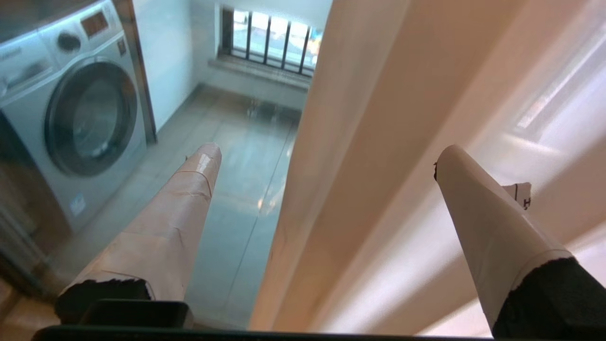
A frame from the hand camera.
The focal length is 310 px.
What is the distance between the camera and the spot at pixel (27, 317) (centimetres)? about 107.3 centimetres
